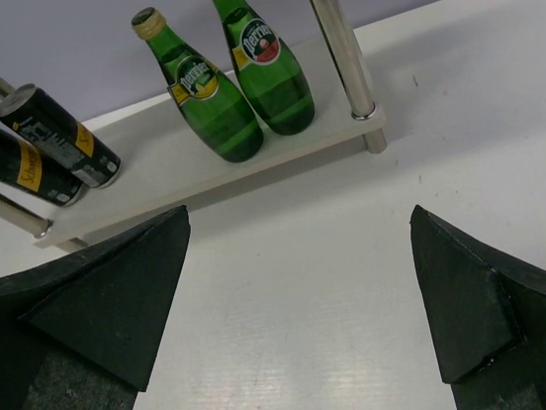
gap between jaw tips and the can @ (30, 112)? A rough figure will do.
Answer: 17 inches
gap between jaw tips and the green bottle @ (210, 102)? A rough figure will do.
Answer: 11 inches
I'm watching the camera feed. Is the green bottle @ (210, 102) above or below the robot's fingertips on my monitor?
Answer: above
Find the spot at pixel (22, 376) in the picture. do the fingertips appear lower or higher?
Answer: higher
